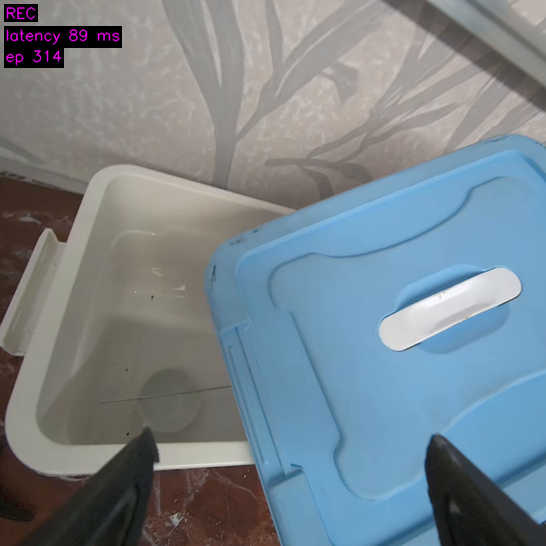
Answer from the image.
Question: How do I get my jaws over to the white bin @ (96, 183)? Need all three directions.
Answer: 6.4 inches to the left, 1.3 inches up, 8.5 inches forward

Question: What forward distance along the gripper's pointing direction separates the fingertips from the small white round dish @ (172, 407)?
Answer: approx. 7.5 inches

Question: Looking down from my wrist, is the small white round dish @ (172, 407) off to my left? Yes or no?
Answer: yes

